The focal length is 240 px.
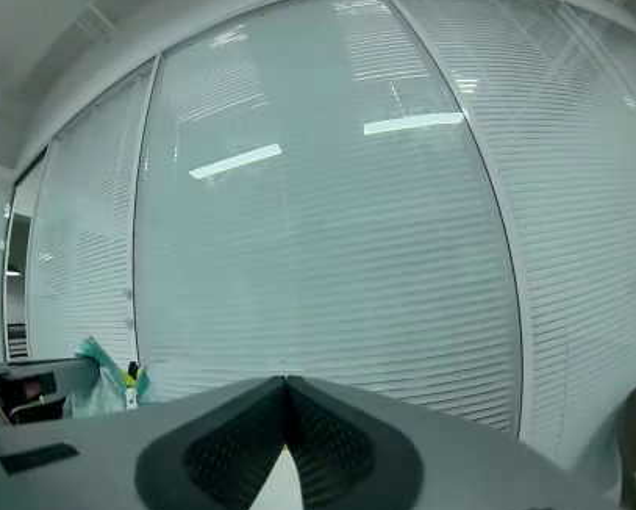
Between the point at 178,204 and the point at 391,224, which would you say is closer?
the point at 391,224

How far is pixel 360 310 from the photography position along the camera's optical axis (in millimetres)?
546

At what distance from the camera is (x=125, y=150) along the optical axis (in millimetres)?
766

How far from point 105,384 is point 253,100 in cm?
82.8

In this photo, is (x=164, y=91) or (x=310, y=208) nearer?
(x=310, y=208)

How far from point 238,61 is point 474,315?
1125 mm

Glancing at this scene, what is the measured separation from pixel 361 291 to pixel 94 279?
0.978m

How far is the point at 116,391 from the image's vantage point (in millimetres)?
167

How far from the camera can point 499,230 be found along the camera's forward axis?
510 millimetres

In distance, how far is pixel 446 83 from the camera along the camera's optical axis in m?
0.590

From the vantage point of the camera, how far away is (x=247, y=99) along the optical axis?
692 millimetres

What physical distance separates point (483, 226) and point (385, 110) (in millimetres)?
404

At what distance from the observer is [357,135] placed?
0.612m

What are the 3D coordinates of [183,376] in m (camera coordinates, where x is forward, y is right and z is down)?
(0.575, -0.389, 0.357)

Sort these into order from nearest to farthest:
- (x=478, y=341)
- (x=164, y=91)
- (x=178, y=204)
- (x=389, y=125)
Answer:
(x=478, y=341)
(x=389, y=125)
(x=178, y=204)
(x=164, y=91)

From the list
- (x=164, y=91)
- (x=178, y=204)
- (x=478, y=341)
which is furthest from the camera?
(x=164, y=91)

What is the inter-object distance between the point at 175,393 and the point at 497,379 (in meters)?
0.877

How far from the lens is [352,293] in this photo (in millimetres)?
554

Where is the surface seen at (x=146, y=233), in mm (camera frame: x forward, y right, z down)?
(668, -571, -77)

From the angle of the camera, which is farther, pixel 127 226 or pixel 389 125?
pixel 127 226

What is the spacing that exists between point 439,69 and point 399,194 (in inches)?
18.10

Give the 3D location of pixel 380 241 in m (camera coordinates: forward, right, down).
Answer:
(0.562, 0.150, -0.032)

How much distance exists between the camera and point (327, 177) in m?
0.607
